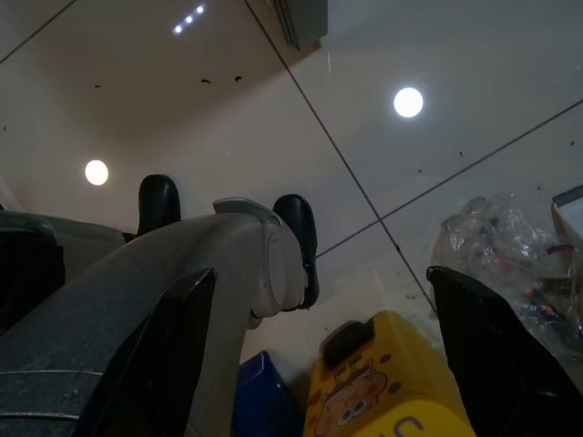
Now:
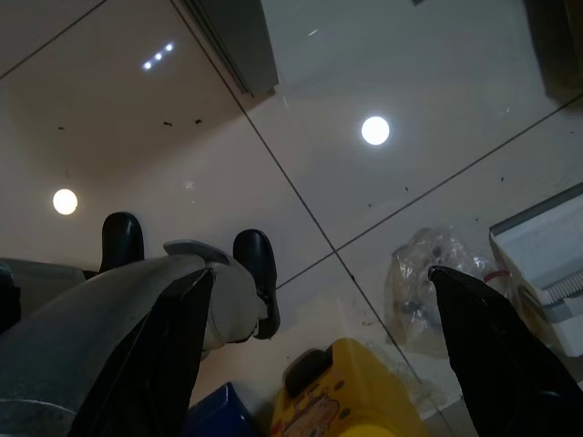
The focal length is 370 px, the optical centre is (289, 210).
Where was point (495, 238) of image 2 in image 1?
[558, 209]
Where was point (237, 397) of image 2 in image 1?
[272, 365]
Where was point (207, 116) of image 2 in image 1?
[248, 72]
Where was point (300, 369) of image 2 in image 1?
[338, 340]
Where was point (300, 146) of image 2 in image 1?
[345, 105]
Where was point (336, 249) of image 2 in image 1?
[381, 218]
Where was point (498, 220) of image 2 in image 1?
[563, 190]
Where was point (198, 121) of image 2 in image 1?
[237, 78]
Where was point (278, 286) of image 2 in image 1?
[318, 254]
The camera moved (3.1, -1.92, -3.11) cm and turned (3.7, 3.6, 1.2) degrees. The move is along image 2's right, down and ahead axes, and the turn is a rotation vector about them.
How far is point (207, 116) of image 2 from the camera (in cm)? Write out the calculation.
In image 1: (248, 72)
Lens distortion: small
Without the rotation = (248, 72) rotated by (-3.7, -3.6, -1.2) degrees = (223, 99)
Disparity in y = 99 - 116 = -17 px
Pixels from centre = 99 - 210 = -111 px
Depth = (focal length * move down - pixels from centre * move ahead) / disparity = (370 * (-1.92) - (-111) * (-3.11)) / (-17) = (-710.4 - 345.21) / (-17) = -1055.61 / (-17) = 62.1 cm
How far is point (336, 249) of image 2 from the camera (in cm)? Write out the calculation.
In image 1: (381, 218)
Lens distortion: small
Without the rotation = (381, 218) rotated by (-3.7, -3.6, -1.2) degrees = (357, 240)
Disparity in x = 357 - 336 = 21 px
Pixels from centre = 357 - 289 = 68 px
Depth = (focal length * move right - pixels from centre * move ahead) / disparity = (370 * 3.1 - 68 * (-3.11)) / 21 = (1147 - (-211.48)) / 21 = 1358.48 / 21 = 64.7 cm
